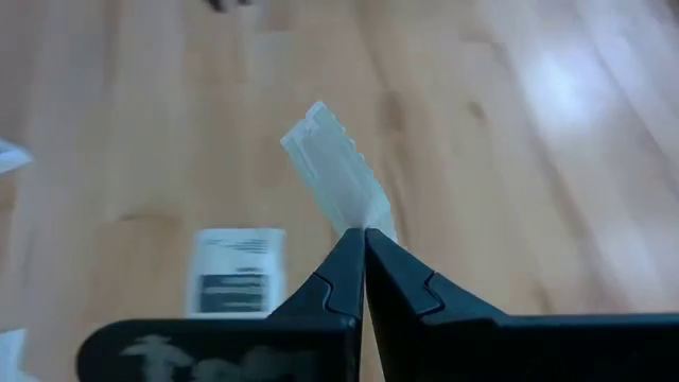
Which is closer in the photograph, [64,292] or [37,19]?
[64,292]

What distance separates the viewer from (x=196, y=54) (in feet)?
0.815

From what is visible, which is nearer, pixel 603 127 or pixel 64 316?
pixel 64 316

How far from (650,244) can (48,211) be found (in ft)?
1.279

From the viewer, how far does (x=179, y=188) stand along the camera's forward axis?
0.210 m

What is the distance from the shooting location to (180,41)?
25.1 cm

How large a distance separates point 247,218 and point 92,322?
0.310ft

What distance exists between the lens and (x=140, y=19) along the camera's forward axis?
9.98 inches

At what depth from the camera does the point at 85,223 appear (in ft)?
0.638

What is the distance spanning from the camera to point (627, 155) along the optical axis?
0.885 feet

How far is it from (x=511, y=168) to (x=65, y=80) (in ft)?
1.027

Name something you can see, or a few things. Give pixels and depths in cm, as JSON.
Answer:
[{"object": "packet", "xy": [236, 272], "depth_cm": 19.6}, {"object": "pale strip", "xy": [331, 172], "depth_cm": 11.2}]

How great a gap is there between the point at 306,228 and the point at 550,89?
235mm

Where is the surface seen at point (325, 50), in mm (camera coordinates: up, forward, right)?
(108, 267, -10)

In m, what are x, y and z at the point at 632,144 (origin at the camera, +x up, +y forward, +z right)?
(0.036, 0.275, 0.237)

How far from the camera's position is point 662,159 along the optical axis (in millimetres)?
273

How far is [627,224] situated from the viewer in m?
0.245
